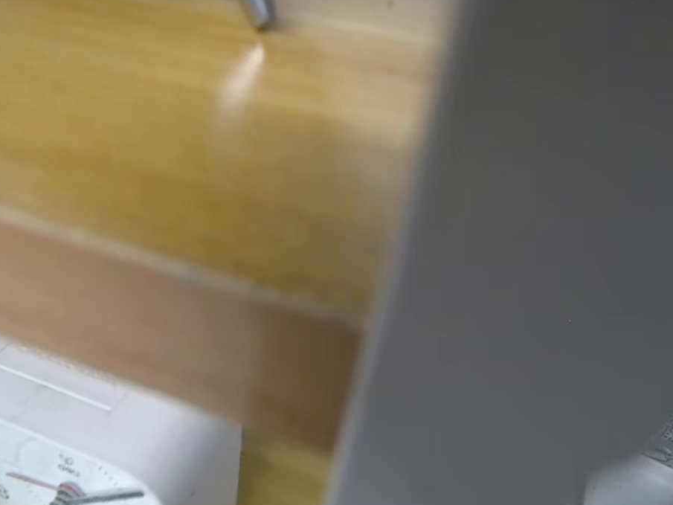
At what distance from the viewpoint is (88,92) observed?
0.066m

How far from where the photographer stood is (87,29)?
0.079m

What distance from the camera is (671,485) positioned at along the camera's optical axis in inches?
16.00

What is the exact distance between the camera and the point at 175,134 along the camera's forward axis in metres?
0.061

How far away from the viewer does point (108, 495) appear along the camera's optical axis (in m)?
0.132

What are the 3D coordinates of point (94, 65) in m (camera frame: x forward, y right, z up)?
(0.071, -0.035, 0.025)

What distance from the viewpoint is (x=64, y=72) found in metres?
0.069

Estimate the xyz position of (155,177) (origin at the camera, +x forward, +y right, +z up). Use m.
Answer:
(0.056, -0.021, 0.008)

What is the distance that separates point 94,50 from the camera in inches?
2.92

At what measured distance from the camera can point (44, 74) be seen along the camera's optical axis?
0.068m

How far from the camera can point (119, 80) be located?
0.069 meters
